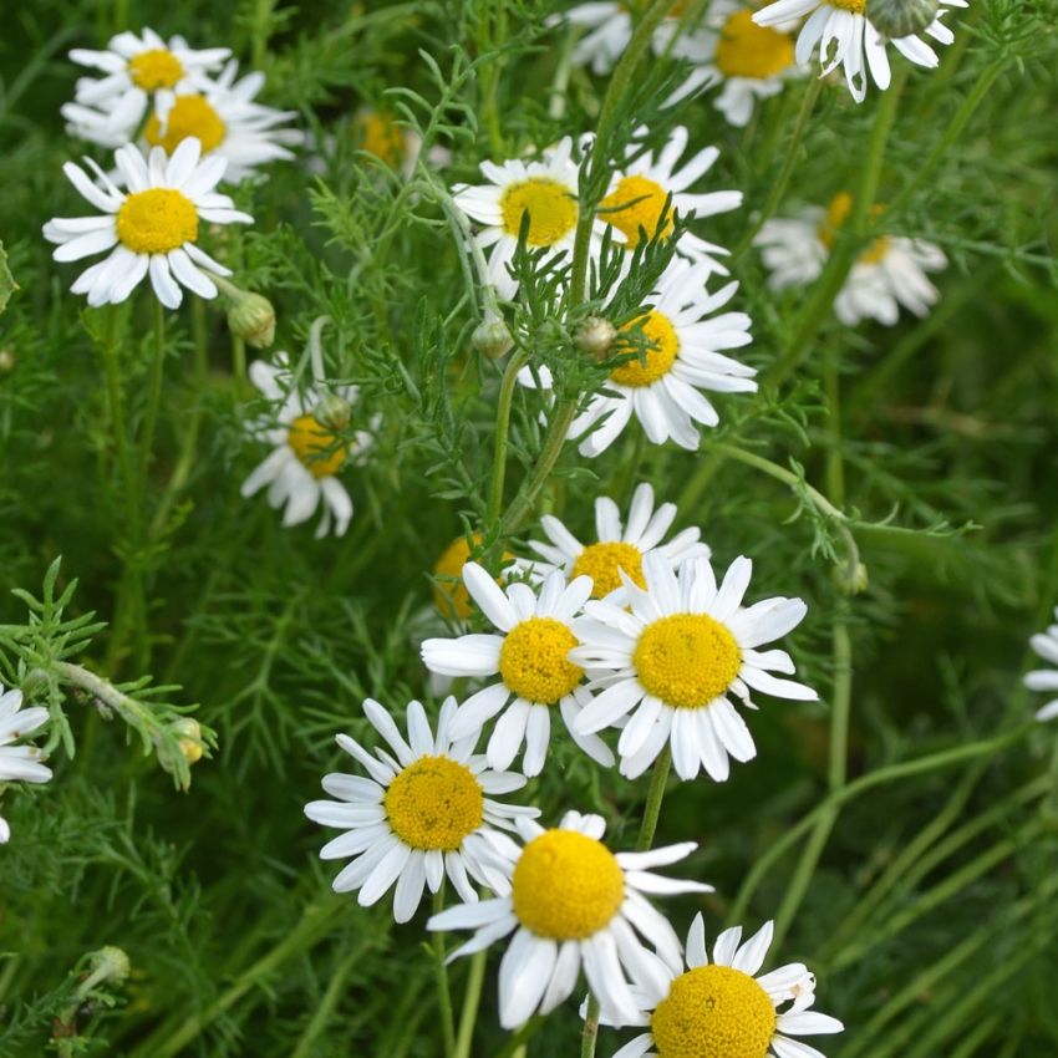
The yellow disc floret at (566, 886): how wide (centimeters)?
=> It measures about 1.0 centimeters.
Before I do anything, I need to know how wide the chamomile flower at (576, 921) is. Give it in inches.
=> Probably around 0.9 inches.
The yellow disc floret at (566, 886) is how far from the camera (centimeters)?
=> It's about 20.6 centimeters away.
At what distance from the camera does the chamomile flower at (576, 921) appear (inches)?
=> The depth is 8.1 inches.
